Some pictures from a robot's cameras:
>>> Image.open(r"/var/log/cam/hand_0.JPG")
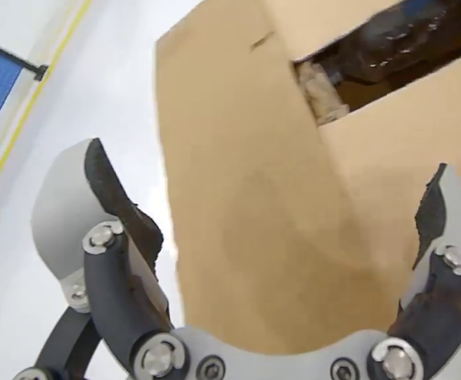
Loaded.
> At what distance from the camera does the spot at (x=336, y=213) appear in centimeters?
16.3 cm.
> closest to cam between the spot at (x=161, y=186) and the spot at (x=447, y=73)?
The spot at (x=447, y=73).
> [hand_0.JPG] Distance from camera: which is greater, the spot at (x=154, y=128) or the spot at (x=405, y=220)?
The spot at (x=154, y=128).
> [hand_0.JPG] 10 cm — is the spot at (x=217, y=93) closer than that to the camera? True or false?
False.
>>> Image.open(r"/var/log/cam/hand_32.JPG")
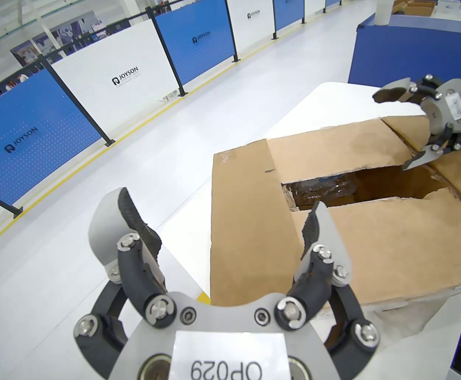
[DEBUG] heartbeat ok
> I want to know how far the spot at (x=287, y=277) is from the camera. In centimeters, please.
19.9 cm.
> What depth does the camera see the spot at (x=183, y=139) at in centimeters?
195.3 cm.
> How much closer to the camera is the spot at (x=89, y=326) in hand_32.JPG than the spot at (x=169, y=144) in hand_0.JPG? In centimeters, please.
17.8 cm.
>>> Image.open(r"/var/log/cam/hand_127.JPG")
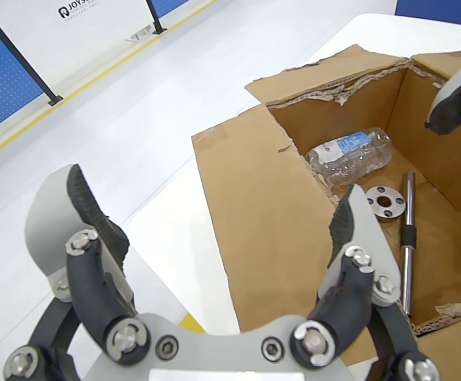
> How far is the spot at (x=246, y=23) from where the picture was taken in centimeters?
229.4 cm.
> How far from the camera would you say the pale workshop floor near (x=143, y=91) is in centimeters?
196.6 cm.
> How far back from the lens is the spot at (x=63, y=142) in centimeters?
180.6 cm.
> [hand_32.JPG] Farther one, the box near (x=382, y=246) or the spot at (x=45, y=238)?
The spot at (x=45, y=238).
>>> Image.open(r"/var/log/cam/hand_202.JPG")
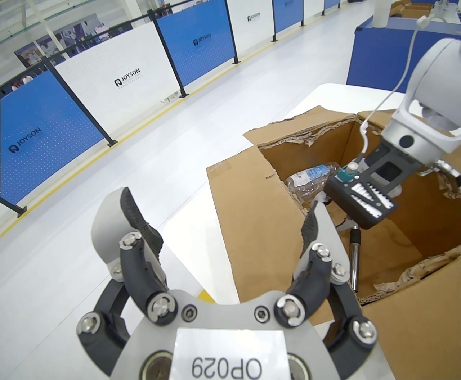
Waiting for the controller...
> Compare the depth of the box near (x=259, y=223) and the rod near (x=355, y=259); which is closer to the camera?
The box.
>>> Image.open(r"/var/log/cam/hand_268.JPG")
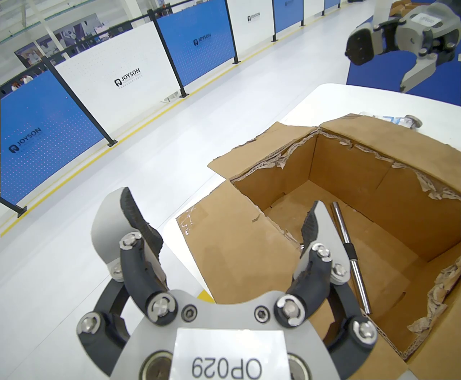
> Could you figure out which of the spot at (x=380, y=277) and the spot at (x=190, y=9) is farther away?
The spot at (x=190, y=9).
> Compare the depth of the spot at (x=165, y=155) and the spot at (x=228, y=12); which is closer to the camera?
The spot at (x=165, y=155).
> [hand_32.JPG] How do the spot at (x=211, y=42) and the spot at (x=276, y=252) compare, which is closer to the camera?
The spot at (x=276, y=252).
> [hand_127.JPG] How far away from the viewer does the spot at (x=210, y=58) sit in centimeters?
205.0 cm.
